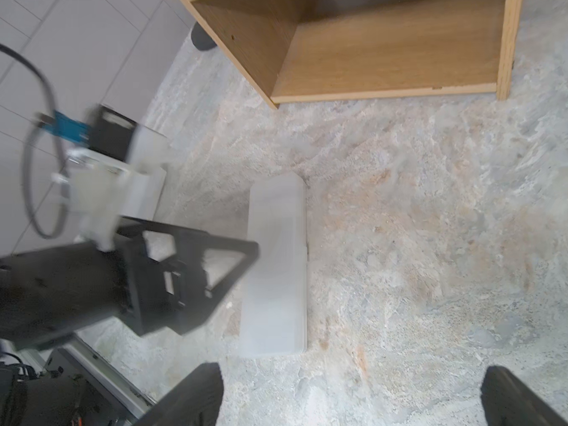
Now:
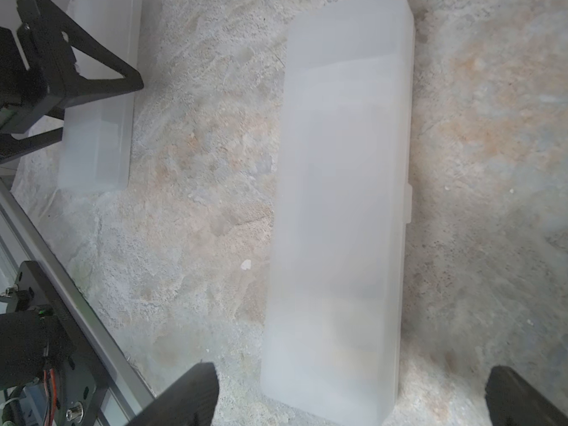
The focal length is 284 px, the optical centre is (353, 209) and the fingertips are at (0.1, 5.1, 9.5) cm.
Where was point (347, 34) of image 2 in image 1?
[275, 190]
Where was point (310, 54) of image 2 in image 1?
[260, 198]
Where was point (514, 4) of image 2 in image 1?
[339, 174]
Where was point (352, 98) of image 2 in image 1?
[278, 214]
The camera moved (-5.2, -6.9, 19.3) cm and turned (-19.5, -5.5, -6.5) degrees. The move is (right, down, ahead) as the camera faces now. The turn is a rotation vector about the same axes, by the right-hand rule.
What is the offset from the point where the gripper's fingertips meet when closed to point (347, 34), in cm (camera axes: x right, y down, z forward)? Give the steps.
Match in image 1: (275, 190)
Lens distortion: small, but non-square pixels can throw off triangulation
Depth by eye ≈ 15.2 cm
Right of the camera ≈ -0.3 cm
Down from the camera ≈ -8.7 cm
From the fingertips = (right, down, depth) - fingertips = (-0.3, -8.7, 15.2) - (0.1, 5.1, 9.5) = (-0.4, -13.8, 5.7) cm
If I closed now, would that point be between the fingertips? no
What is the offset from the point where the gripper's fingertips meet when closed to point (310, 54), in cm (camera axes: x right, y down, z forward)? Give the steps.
Match in image 1: (260, 198)
Lens distortion: small, but non-square pixels can throw off triangulation
Depth by eye ≈ 16.2 cm
Right of the camera ≈ -2.5 cm
Down from the camera ≈ -8.3 cm
From the fingertips = (right, down, depth) - fingertips = (-2.5, -8.3, 16.2) - (0.1, 5.1, 9.5) = (-2.6, -13.4, 6.7) cm
If I closed now, would that point be between the fingertips? no
